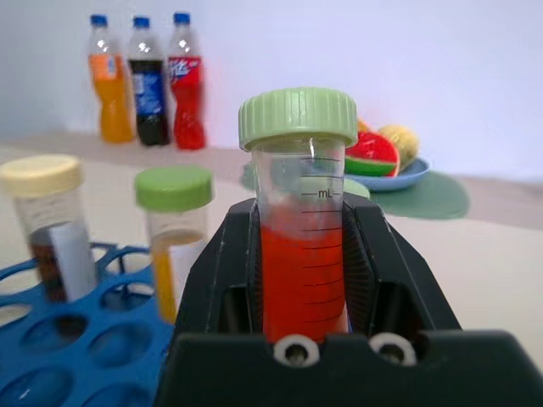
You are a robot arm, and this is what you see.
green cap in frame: yes
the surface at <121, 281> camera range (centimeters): 19
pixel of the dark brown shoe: can't see any dark brown shoe
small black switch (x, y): can't see any small black switch
